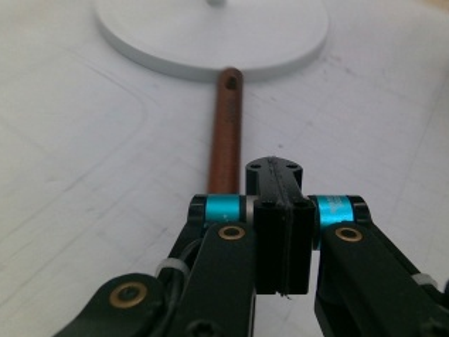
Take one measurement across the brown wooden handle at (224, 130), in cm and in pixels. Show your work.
Real span ≈ 1.6 cm
Edges: (213, 130), (240, 132)
Apparent span = sqrt((240 - 213)^2 + (132 - 130)^2) = 27 px
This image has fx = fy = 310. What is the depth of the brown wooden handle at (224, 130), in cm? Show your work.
Distance from the camera = focal length * real span / apparent span = 310 * 1.6 / 27 = 18.4 cm
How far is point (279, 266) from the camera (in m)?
0.08
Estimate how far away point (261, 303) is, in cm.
13.8
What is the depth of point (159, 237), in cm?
15.2
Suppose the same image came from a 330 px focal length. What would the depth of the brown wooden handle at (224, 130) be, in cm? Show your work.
Distance from the camera = focal length * real span / apparent span = 330 * 1.6 / 27 = 19.6 cm
